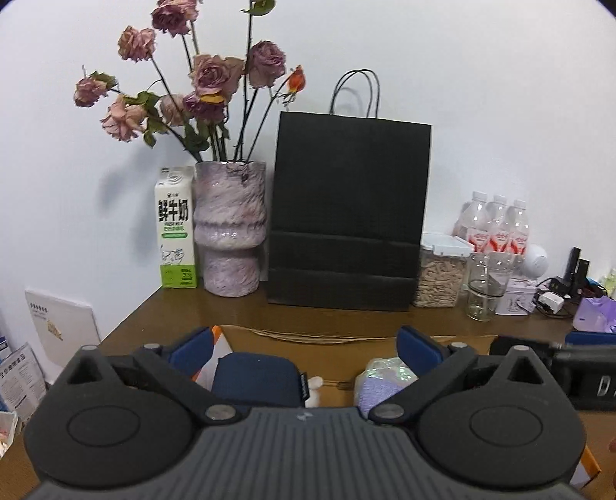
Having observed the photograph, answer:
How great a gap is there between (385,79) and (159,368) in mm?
611

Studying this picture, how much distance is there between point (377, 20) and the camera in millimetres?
444

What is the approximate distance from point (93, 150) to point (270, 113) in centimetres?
48.1

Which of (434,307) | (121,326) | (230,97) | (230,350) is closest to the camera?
(230,350)

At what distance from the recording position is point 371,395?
0.237 meters

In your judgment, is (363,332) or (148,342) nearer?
(148,342)

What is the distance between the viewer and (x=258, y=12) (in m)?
0.253

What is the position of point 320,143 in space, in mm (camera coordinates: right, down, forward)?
(24, -187, 444)

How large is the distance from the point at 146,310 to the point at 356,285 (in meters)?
0.375

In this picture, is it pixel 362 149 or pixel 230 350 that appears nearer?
pixel 230 350

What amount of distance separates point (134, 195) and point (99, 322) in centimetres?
44.3

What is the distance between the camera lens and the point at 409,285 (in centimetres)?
49.1

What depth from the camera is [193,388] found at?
0.068 meters

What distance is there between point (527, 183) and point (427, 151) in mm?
354

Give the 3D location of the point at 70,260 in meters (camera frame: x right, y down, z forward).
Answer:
(-0.713, 0.008, 0.656)

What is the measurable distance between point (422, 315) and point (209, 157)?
48.0 centimetres

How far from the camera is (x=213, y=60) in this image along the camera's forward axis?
1.008ft

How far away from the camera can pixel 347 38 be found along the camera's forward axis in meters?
0.464

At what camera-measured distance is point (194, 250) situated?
1.737 ft

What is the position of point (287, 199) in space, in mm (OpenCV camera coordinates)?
(-31, -96, 470)

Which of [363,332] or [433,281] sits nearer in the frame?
[363,332]

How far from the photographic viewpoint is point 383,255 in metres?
0.482

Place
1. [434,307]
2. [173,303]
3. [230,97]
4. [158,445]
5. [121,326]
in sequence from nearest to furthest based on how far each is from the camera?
[158,445] < [230,97] < [121,326] < [173,303] < [434,307]
